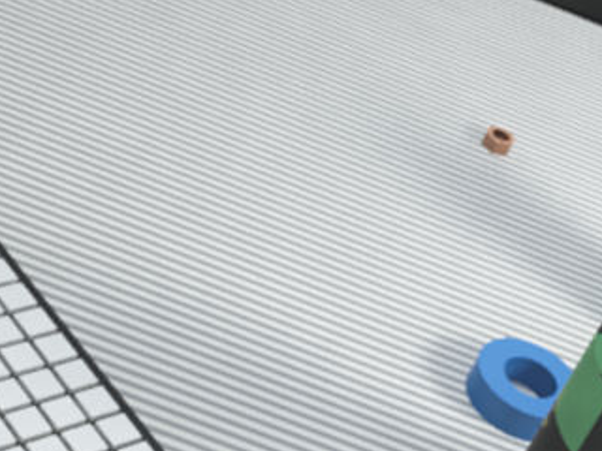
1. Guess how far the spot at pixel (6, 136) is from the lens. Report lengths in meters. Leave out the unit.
0.921
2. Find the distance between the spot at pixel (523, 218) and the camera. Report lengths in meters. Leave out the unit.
1.036
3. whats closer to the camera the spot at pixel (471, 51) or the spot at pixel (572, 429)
spot at pixel (572, 429)
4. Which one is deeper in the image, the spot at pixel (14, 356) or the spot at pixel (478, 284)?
spot at pixel (478, 284)
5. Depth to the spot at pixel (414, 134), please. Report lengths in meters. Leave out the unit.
1.073
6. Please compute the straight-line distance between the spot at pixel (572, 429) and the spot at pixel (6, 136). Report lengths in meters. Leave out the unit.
0.380
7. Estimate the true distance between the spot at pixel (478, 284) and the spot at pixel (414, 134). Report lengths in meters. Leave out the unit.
0.151
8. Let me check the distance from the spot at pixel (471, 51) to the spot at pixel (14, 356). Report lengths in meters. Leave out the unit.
0.543
